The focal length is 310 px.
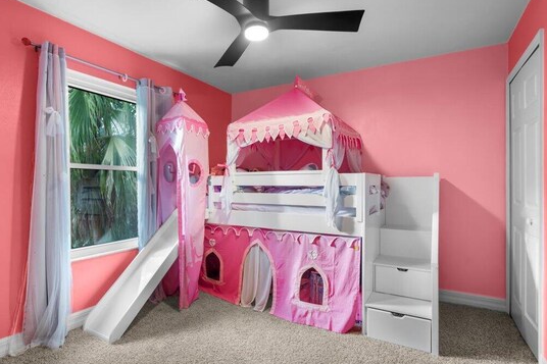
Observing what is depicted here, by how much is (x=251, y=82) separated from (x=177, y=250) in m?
2.45

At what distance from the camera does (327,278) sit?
2.67 m

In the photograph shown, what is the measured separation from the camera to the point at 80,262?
8.46 ft

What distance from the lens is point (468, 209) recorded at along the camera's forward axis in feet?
10.7

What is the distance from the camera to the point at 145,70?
321 centimetres

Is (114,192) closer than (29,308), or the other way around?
(29,308)

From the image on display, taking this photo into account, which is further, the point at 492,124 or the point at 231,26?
the point at 492,124

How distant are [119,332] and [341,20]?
2801 mm

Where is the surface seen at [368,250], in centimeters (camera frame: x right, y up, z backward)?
(80, -59, -266)

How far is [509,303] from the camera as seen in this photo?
2.99 m

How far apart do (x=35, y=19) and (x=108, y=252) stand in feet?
6.64

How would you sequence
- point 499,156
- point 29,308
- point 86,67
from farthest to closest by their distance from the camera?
point 499,156 → point 86,67 → point 29,308

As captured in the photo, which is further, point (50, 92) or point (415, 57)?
point (415, 57)

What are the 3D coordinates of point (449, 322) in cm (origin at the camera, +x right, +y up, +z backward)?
(153, -124, -278)

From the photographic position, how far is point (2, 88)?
6.88ft

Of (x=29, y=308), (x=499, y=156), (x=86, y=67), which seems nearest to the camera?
(x=29, y=308)

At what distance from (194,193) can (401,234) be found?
6.77ft

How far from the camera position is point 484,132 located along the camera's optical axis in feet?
10.5

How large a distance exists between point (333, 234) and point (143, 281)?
1.72 meters

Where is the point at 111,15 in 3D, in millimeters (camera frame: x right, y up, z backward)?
(-1327, 1359, -2442)

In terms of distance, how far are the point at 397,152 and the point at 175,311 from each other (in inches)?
114

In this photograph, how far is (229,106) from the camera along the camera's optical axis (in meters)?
4.60

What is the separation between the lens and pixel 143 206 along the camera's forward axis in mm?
3011
